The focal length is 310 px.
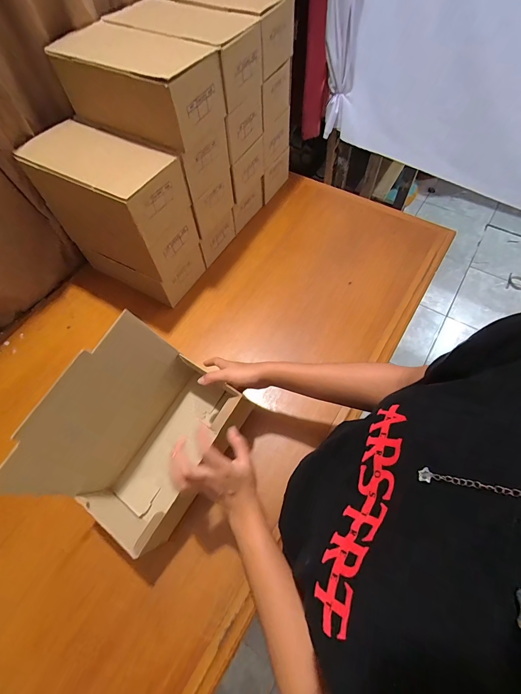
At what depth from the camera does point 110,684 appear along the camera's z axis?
0.45 meters

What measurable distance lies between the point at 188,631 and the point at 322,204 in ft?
3.17

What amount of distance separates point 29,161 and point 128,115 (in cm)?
18.6

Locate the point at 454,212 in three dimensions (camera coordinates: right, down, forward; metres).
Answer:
(1.147, -0.796, 1.839)

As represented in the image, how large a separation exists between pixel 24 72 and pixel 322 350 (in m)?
0.74

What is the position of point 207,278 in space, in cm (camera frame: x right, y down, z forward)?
(-13.4, -17.5, 79.2)

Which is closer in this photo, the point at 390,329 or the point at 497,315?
the point at 390,329

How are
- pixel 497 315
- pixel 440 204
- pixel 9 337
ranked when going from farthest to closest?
pixel 440 204 → pixel 497 315 → pixel 9 337

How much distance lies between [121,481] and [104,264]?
1.600 ft

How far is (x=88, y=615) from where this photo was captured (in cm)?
48.4

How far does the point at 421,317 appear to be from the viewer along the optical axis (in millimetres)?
1557

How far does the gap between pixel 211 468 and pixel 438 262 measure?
0.69 meters

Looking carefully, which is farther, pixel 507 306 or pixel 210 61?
pixel 507 306

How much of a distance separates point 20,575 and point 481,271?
2052 millimetres

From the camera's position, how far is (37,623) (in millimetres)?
482

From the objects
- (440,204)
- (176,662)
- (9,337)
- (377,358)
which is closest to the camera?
(176,662)

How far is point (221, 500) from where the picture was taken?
0.42 meters

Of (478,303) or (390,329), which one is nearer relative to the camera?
(390,329)

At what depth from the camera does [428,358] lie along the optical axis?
1.47 metres

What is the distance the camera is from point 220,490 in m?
0.40

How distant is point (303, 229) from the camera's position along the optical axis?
2.787 feet

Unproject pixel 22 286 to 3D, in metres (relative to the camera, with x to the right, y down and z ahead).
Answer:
(-0.514, -0.130, 0.671)

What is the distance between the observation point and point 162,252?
2.016 feet
